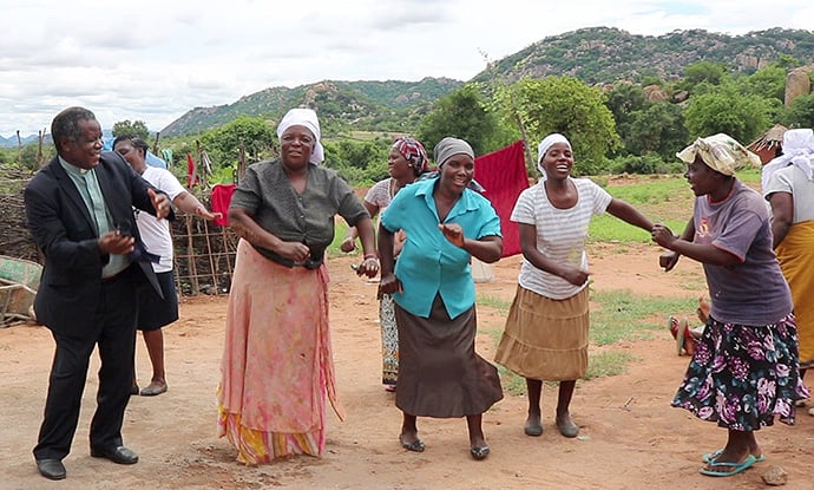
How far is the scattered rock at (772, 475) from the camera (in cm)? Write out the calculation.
Opposite edges: (761, 476), (787, 476)
Real size ~ 12.4 cm
Apparent size = 787 - 761 = 26 px
Focal length ~ 810 px
Depth = focal length * real size / apparent size = 810 * 12.4 / 26 = 386.3 cm
